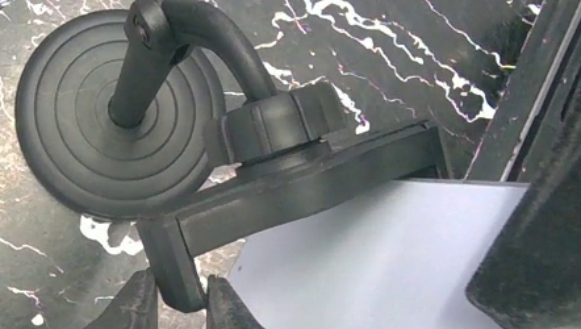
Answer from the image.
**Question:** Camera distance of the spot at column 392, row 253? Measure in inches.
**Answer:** 5.1

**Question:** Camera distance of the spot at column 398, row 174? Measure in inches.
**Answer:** 5.6

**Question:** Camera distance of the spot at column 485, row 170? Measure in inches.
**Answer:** 16.0

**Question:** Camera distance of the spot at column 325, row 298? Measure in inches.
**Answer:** 5.5

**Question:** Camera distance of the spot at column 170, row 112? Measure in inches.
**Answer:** 12.2

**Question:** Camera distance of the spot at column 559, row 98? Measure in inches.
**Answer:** 17.4

